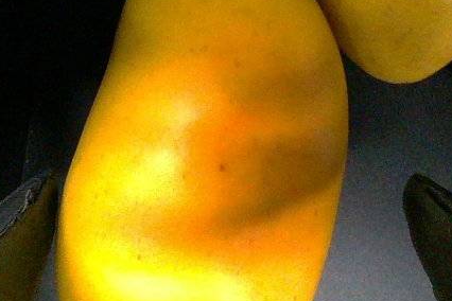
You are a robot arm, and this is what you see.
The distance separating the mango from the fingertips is 1.2 inches.
